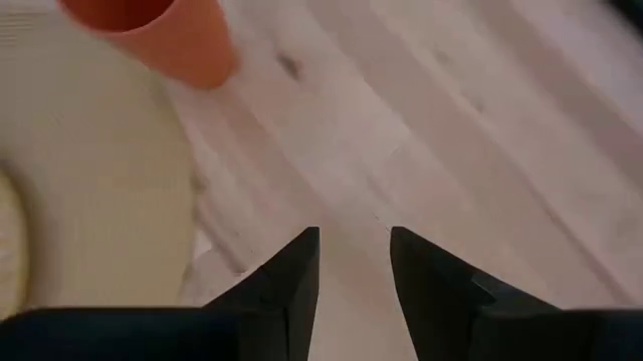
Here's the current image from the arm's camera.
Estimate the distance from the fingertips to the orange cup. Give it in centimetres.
15.6 cm
